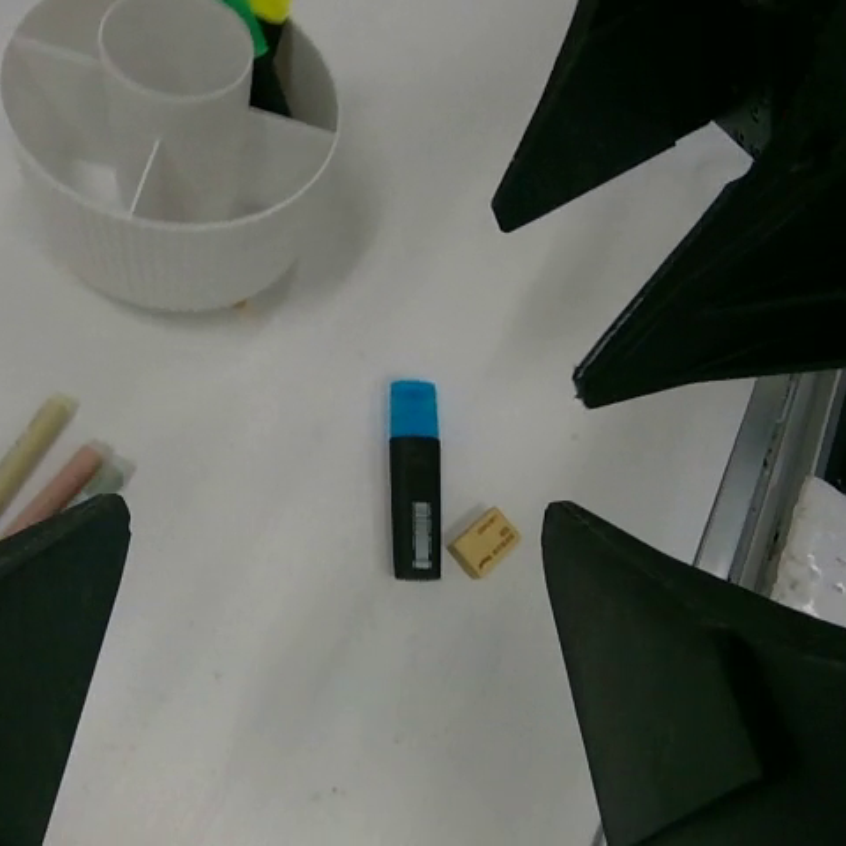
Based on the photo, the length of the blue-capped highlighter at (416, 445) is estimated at 104 mm.
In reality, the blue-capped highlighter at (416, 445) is 25 mm wide.
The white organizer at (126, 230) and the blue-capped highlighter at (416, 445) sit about 170 mm from each other.
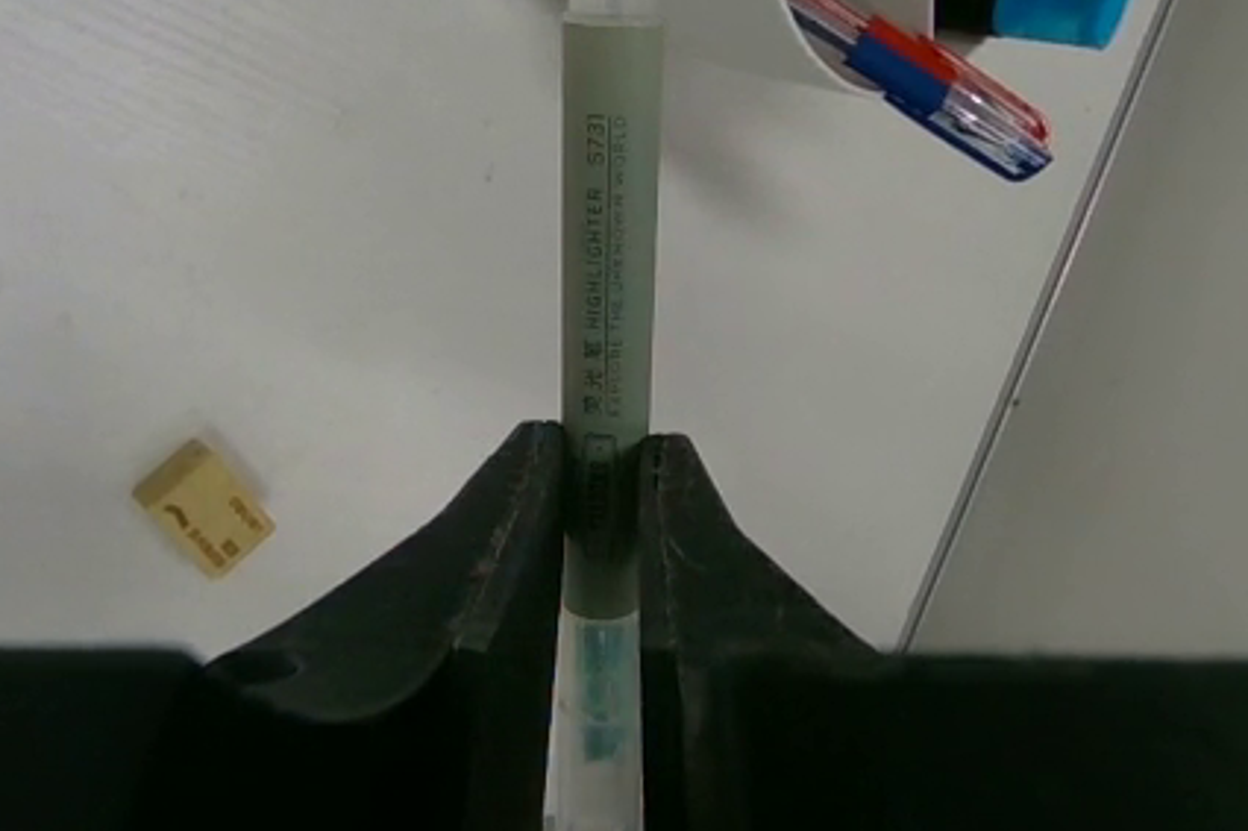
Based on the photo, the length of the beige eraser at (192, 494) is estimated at 33 mm.
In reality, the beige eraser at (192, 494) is 20 mm wide.
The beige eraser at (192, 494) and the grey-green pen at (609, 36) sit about 216 mm from each other.
